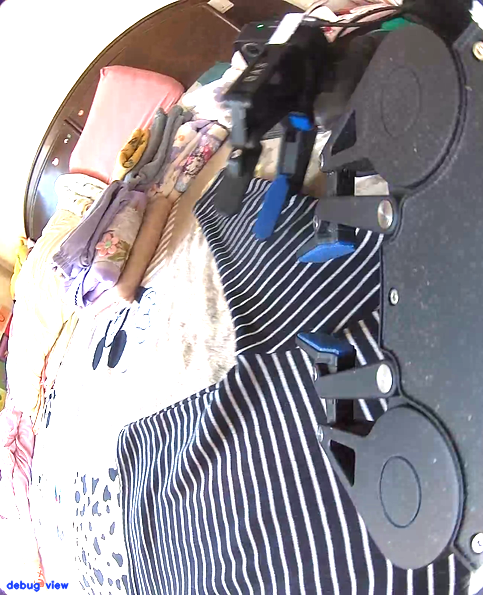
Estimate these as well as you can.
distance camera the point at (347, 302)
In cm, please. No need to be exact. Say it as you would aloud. sixteen centimetres
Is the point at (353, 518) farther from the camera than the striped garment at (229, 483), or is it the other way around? the striped garment at (229, 483)
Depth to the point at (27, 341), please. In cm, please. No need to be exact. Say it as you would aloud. seventy-six centimetres
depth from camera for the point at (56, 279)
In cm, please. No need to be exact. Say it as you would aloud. seventy-six centimetres
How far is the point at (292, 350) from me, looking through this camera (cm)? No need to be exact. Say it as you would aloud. seventeen centimetres
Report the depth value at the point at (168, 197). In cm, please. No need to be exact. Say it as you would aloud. fifty-five centimetres
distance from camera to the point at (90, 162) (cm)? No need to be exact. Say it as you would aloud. ninety-one centimetres
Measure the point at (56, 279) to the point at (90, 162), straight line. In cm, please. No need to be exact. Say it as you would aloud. fifty-one centimetres
